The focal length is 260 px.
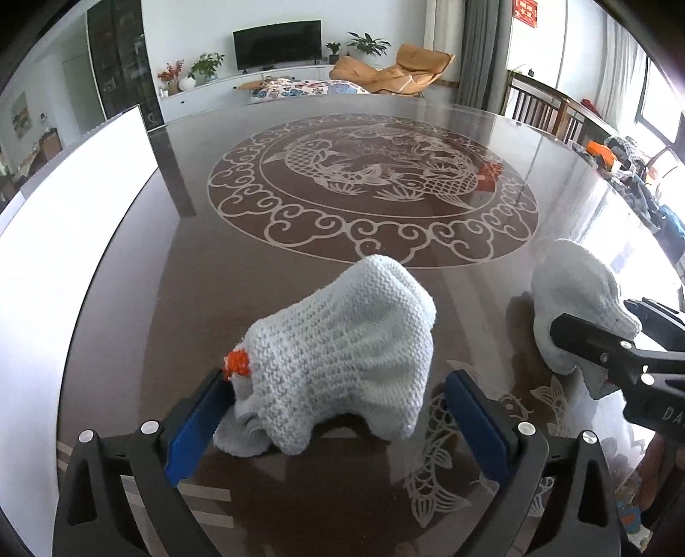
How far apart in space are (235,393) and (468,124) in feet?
1.794

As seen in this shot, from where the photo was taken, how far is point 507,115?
1532 mm

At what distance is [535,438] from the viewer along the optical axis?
5.8cm

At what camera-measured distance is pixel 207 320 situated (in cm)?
14.3

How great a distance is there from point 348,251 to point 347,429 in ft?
0.359

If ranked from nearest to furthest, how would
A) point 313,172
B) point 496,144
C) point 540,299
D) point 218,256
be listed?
point 540,299
point 218,256
point 313,172
point 496,144

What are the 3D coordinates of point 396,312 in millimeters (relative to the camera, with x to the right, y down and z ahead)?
(21, 5, 88)

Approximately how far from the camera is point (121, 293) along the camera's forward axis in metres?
0.155

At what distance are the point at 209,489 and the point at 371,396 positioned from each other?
91 mm

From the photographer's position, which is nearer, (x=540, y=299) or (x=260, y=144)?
(x=540, y=299)

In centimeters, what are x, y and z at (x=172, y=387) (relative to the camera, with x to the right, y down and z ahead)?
(-8.9, 4.9, 11.8)

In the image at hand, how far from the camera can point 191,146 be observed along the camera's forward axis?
312mm

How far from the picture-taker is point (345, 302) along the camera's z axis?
0.094m

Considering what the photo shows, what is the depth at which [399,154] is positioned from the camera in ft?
0.857

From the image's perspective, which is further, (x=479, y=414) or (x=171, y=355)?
(x=171, y=355)

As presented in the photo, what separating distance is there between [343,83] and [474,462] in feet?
3.329

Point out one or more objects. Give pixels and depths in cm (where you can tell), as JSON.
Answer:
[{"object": "orange cuff", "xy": [238, 363], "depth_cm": 9.3}, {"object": "white container wall", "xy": [64, 240]}, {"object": "glossy dark table", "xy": [266, 291], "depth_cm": 15.4}]

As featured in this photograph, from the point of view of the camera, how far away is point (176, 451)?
6.2 centimetres
